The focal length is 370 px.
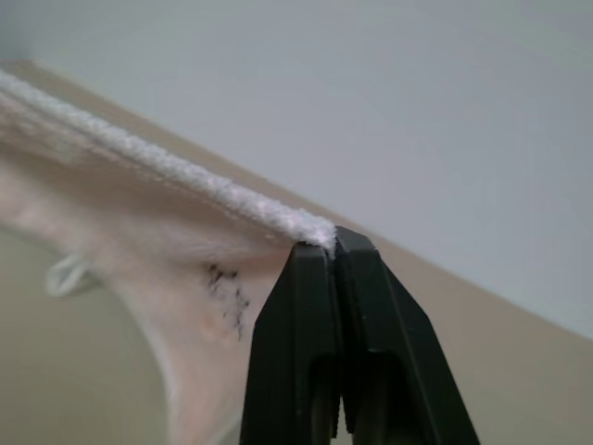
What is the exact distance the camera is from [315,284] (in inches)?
2.75

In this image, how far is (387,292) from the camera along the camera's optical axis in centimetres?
6.9

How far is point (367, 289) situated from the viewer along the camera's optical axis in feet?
0.226

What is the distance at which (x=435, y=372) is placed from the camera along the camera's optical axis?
0.060m

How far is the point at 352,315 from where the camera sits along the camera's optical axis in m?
0.067

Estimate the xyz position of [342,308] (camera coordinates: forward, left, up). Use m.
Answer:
(0.072, -0.009, -0.017)

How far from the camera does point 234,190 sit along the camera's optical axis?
0.092 meters

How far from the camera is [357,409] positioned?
6.6 cm

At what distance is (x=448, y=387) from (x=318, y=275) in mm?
29

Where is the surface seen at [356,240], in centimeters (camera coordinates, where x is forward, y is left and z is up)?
(8.5, -1.4, -0.4)

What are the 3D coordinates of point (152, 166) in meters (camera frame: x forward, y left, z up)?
(0.093, 0.036, 0.014)

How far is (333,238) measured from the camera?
0.282ft

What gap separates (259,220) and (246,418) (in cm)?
4.8

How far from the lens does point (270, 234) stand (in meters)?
0.096
